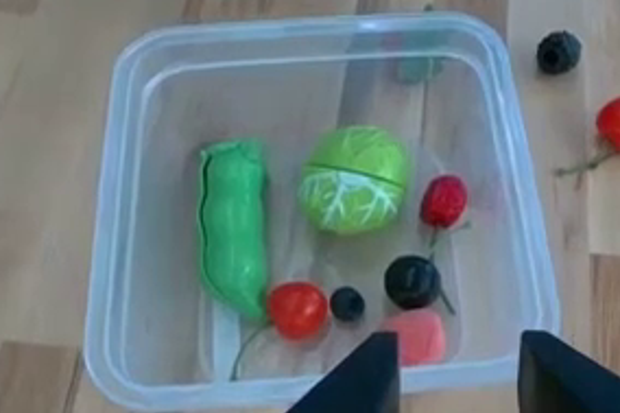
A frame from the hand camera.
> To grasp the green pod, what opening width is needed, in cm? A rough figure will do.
3
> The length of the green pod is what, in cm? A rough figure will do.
8
